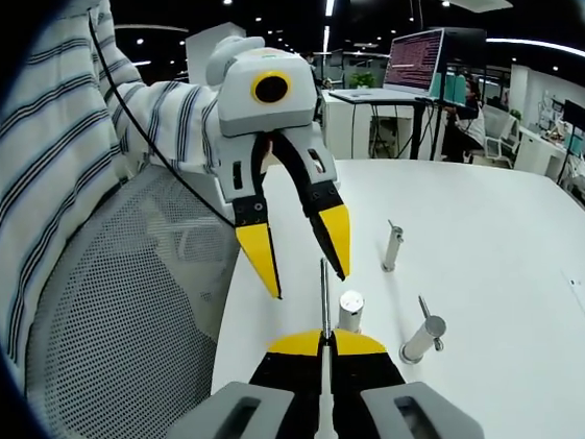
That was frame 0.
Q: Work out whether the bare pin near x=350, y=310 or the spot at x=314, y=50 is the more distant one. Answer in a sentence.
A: The spot at x=314, y=50 is the farther one.
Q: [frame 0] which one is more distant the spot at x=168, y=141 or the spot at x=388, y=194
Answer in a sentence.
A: That's the spot at x=388, y=194.
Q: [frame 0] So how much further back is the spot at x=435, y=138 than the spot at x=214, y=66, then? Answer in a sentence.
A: The spot at x=435, y=138 sits 1370 mm further back.
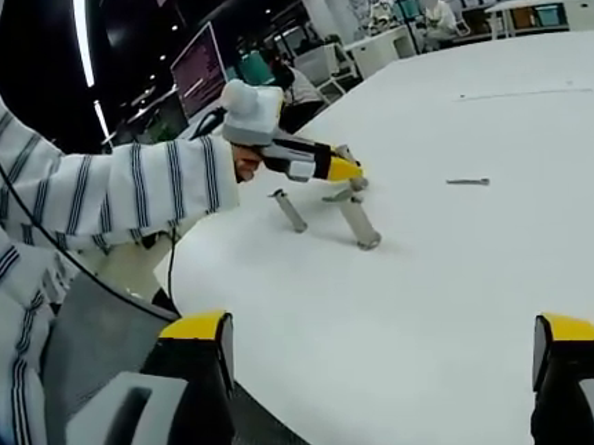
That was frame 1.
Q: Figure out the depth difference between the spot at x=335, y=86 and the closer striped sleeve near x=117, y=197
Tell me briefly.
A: About 2202 mm further away.
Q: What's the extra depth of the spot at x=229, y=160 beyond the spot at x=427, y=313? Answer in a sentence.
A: The gap is 145 mm.
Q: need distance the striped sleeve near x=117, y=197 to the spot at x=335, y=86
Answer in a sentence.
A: My estimate is 2594 mm.
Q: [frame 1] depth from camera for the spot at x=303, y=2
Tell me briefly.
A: Approximately 4993 mm.
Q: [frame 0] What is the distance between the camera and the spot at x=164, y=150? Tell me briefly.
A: Around 244 mm.
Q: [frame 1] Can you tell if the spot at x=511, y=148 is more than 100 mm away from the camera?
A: yes
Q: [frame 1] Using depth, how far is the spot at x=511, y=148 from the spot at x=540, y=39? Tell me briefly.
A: About 703 mm apart.
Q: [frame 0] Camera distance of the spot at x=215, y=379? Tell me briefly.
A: About 168 mm from the camera.
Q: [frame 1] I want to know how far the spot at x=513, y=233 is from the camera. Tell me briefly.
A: Estimated at 201 mm.
